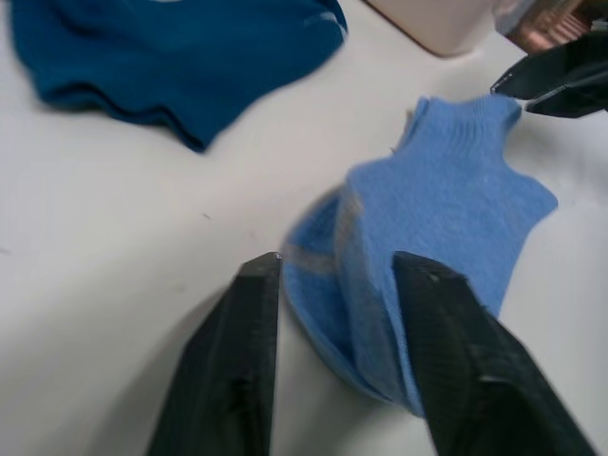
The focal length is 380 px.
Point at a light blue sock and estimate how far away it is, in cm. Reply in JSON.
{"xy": [446, 201], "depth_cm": 16.7}
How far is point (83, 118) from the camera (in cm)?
13.0
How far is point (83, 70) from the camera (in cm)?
13.8
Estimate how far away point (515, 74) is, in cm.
24.1
